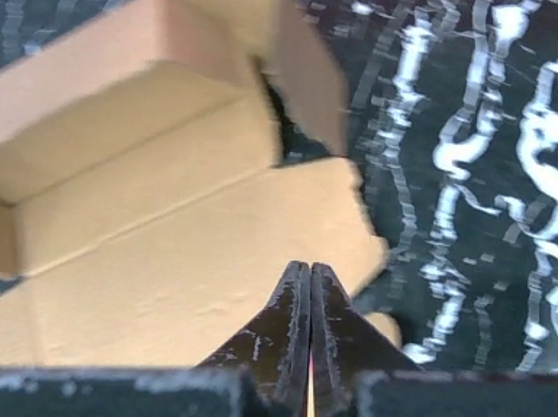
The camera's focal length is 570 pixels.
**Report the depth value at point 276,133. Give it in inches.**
12.5 in.

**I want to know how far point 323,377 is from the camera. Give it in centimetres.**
7.8 cm.

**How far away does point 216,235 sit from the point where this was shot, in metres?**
0.317 m.

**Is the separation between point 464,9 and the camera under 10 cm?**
No.

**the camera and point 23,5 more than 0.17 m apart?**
Yes.

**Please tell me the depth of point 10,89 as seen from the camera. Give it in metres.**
0.265 m.

